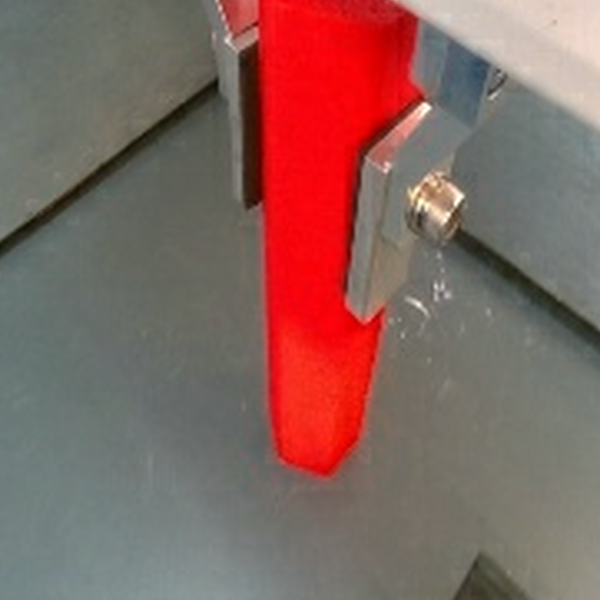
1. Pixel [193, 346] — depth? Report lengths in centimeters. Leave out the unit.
24.5
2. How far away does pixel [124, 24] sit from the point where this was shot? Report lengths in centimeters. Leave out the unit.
30.4
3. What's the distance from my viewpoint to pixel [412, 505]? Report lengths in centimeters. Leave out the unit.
20.9
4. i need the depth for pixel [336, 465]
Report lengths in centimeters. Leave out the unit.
20.6
